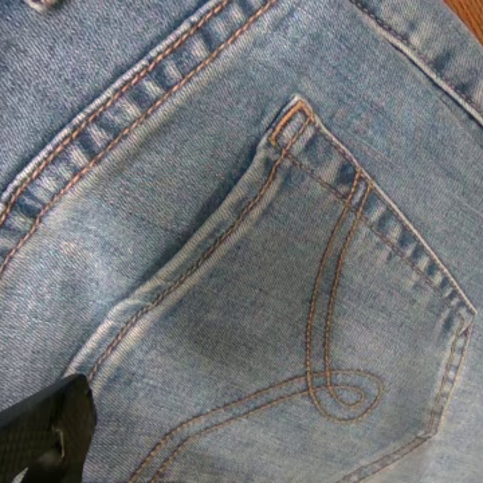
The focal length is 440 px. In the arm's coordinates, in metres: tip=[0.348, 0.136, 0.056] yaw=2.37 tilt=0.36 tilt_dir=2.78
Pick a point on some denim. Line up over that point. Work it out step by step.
Denim: at (240, 208)
Spot straight below the gripper: (256, 304)
Error right in the picture ≈ -0.005 m
Error up in the picture ≈ 0.032 m
Picture right, in the arm's axes = (cos(yaw), sin(yaw)) = (cos(2.37), sin(2.37)) = (-0.717, 0.697)
Picture up, in the arm's axes = (-sin(yaw), cos(yaw)) = (-0.697, -0.717)
Move = error right · picture right + error up · picture up = -0.005 · (-0.717, 0.697) + 0.032 · (-0.697, -0.717) = (-0.019, -0.026) m
New position = tip + move = (0.348, 0.136) + (-0.019, -0.026) = (0.329, 0.110) m
Length of the move = √((-0.019)² + (-0.026)²) = 0.032 m
Lined up to begin with (within 0.02 m)? 0.032 ≥ 0.02, so no
